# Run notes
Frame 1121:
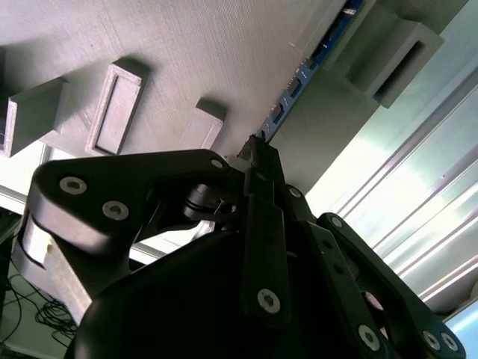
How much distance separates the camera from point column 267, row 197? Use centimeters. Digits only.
10.8
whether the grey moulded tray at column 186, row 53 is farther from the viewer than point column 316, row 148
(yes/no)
No
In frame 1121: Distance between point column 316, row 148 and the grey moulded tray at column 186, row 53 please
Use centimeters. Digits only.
9.4
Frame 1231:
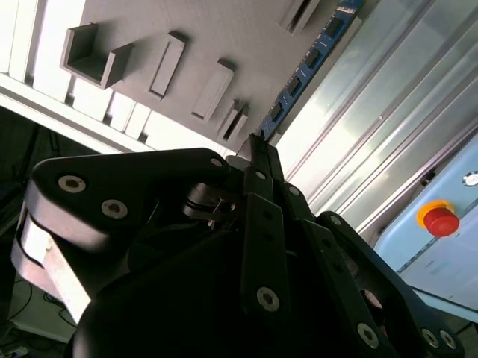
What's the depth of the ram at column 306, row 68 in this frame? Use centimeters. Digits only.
15.3
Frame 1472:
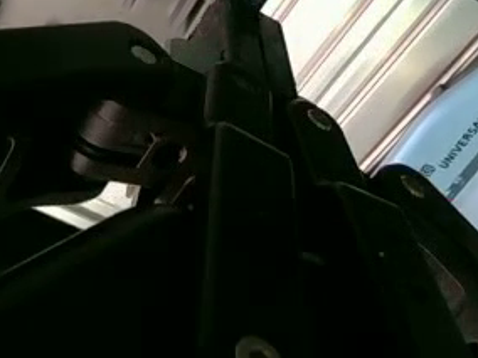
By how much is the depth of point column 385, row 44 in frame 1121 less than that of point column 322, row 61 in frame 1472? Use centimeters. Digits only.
30.2
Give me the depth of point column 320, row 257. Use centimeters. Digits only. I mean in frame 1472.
10.1
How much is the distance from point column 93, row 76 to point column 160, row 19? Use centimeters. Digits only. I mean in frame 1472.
32.4
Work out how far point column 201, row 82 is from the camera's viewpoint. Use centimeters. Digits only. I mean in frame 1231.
27.5
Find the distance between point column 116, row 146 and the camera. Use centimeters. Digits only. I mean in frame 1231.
32.4
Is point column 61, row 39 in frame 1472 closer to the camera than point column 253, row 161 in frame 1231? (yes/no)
Yes
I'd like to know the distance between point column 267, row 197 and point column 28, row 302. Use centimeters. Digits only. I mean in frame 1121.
197.3
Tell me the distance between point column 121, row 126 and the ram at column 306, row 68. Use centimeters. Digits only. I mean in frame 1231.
22.4
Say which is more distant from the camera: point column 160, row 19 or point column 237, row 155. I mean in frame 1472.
point column 160, row 19
